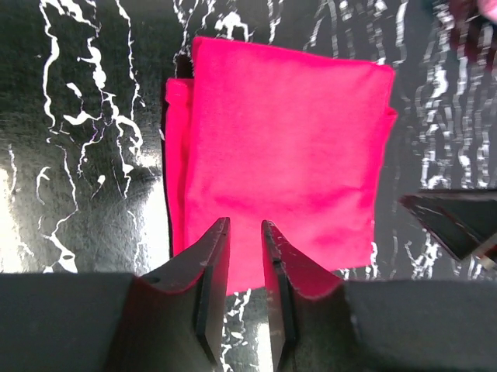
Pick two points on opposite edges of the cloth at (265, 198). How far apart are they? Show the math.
Actual size: about 21.7 cm
Opposite edges: (251, 287), (289, 51)
Size in the image = sqrt((289 - 251)^2 + (287 - 51)^2) = 239 px
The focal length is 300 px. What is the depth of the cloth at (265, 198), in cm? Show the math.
Depth = focal length * actual size / size in the image = 300 * 21.7 / 239 = 27.2 cm
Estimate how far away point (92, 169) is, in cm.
23.2
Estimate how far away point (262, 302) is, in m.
0.328
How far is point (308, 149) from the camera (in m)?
0.295
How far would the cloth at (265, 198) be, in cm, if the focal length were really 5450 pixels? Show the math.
Depth = focal length * actual size / size in the image = 5450 * 21.7 / 239 = 494.8 cm
